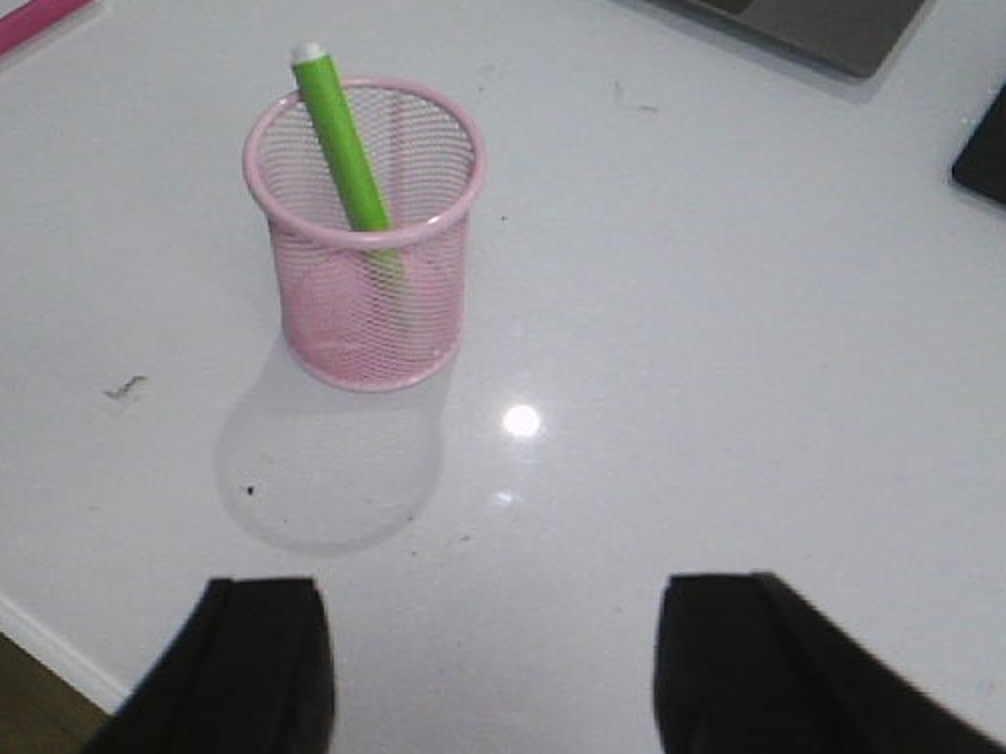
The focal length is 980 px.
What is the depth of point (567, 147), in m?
0.517
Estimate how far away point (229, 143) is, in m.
0.507
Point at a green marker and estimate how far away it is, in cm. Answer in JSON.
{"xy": [319, 79], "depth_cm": 36.5}
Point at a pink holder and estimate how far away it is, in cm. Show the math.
Pixel: (371, 323)
Edge pixels: (275, 257), (468, 210)
Apparent size = √((468 - 275)² + (257 - 210)²) = 199 px
True size ≈ 7.5 cm
Depth = focal length · true size / apparent size = 980 · 7.5 / 199 = 36.9 cm
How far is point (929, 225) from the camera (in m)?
0.496
